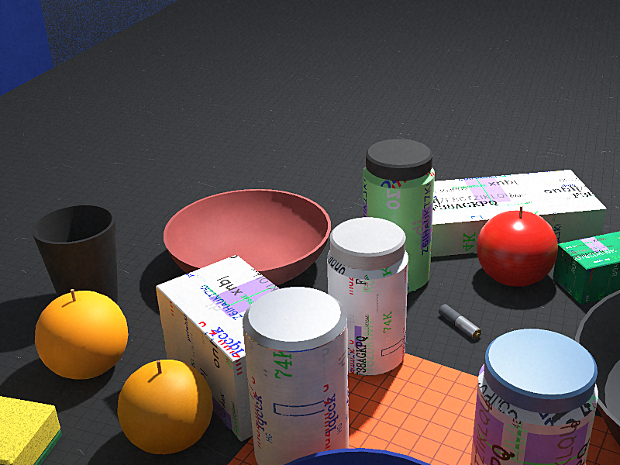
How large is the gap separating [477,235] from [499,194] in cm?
6.2

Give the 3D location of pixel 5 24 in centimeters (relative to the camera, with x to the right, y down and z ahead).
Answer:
(-118.4, -81.0, 311.0)

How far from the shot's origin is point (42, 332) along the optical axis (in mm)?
616

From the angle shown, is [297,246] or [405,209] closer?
[405,209]

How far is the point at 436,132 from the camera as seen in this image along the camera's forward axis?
1051 millimetres

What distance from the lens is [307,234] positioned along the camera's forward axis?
796 millimetres

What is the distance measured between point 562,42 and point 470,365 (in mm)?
896

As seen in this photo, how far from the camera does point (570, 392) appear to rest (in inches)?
18.47

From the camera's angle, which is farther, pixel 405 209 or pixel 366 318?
pixel 405 209

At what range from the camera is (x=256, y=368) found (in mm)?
497

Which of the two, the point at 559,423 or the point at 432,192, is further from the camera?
the point at 432,192

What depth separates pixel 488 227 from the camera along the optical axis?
0.723 metres

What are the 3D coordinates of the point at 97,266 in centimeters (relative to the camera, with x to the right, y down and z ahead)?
(-18.4, 2.9, 69.2)

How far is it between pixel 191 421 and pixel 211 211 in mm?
311

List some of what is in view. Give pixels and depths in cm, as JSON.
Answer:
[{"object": "bowl", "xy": [249, 232], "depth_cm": 82.1}, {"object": "battery", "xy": [459, 322], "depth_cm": 68.0}]

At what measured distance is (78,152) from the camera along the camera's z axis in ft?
3.400

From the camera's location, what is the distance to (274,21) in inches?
60.73

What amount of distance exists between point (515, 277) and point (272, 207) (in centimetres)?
25.8
